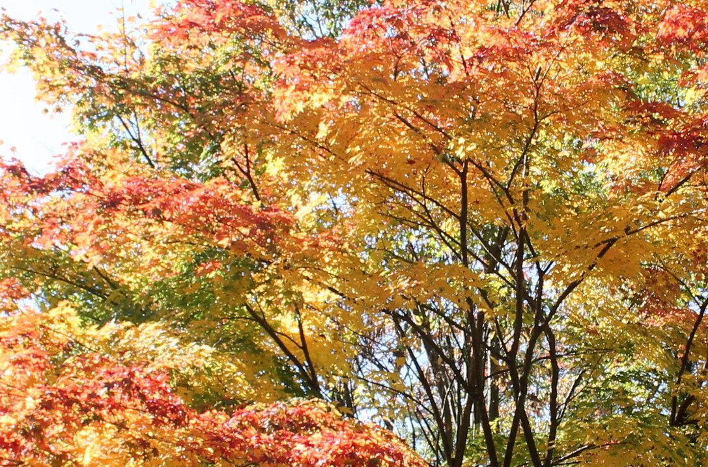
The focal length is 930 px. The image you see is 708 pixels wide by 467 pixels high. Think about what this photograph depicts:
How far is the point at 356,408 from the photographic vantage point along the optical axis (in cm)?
948

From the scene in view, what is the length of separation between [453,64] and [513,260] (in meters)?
2.43

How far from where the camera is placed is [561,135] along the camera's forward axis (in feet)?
20.5

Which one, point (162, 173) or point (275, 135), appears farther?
point (162, 173)

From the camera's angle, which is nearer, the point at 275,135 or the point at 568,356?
the point at 275,135

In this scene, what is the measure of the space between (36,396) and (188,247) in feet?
8.07

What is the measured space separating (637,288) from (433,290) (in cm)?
227

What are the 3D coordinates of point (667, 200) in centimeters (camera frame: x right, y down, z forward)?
(201, -22, 581)

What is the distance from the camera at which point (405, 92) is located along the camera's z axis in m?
5.73

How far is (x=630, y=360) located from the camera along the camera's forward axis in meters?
7.59

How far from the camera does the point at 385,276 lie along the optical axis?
22.3ft

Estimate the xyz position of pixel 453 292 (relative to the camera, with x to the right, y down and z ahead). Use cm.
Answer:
(66, 39, 614)

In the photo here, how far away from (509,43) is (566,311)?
2.75 m

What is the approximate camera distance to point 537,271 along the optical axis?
7.62 meters

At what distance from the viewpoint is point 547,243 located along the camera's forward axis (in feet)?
19.9

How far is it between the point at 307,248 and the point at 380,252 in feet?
2.80

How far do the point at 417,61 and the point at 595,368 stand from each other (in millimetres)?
3138

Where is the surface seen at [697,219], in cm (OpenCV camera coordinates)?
(219, -9, 572)

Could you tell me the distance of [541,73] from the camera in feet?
18.7

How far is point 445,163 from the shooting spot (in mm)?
6290
